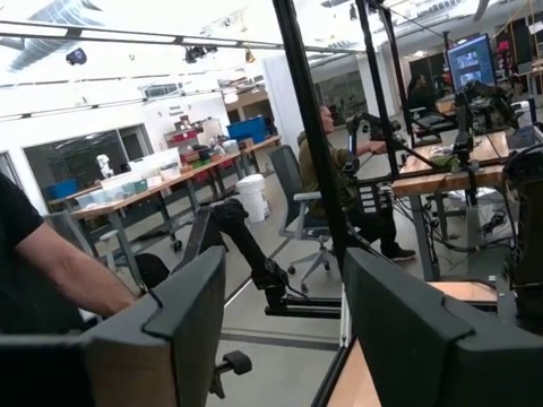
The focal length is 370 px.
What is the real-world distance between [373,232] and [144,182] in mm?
2407

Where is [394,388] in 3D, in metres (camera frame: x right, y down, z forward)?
(0.026, 0.039, 0.078)

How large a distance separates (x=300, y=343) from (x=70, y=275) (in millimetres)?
1831

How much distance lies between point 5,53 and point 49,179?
1519mm

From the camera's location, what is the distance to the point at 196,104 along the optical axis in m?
5.784

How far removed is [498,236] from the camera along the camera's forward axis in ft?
8.503

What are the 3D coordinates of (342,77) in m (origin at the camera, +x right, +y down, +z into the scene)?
(1.041, -1.871, 5.472)

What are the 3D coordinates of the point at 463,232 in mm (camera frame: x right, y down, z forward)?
(1518, 228, 2969)

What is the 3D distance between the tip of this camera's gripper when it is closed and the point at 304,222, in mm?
2725

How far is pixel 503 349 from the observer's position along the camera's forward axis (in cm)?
5.1

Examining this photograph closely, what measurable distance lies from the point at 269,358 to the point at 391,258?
119.8cm

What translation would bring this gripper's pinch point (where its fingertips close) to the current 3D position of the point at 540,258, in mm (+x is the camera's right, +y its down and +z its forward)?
(474, 80, 563)

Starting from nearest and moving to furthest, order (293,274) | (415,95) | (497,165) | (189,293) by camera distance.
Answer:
(189,293), (497,165), (293,274), (415,95)

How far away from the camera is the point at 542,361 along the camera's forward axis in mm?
43

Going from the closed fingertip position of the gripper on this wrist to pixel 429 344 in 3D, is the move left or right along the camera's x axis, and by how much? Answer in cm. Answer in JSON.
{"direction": "right", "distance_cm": 2.2}

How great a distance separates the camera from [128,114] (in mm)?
5381

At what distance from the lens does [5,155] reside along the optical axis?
426.6cm

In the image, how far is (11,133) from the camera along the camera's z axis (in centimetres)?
432.8

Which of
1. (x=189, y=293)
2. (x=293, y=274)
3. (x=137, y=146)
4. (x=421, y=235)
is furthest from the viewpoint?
(x=137, y=146)

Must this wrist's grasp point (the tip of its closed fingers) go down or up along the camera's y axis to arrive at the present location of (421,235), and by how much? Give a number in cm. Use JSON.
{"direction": "down", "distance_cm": 16.8}

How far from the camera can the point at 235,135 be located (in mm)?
5395

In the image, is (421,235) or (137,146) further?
(137,146)

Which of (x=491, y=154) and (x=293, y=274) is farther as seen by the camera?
(x=293, y=274)

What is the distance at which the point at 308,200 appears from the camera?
2.672m

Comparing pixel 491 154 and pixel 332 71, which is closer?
pixel 491 154

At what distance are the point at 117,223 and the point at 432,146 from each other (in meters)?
2.686

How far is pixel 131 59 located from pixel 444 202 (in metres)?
4.501
